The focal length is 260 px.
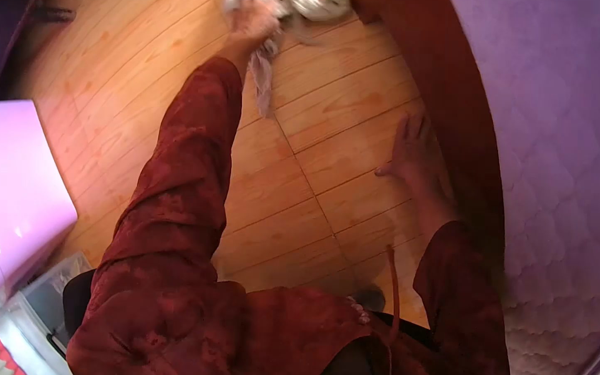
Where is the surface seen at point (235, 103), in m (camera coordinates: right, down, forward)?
(-0.078, -0.101, 0.290)

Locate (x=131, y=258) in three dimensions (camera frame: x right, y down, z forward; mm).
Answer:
(-121, 52, 150)

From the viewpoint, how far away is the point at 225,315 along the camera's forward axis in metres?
0.151

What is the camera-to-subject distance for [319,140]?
519 mm

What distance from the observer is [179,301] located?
0.121m

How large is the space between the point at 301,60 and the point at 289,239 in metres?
0.386

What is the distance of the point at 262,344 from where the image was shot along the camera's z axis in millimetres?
199

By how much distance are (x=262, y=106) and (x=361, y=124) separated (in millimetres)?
208

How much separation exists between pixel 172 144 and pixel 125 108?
45.2 centimetres

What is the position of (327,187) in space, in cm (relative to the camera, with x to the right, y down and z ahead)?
(5.8, 0.1, 53.8)

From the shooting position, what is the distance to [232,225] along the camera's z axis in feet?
1.902

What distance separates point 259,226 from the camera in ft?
1.880

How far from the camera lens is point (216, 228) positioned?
8.61 inches

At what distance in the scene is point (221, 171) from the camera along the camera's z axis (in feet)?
0.805

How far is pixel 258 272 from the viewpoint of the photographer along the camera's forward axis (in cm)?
58.9
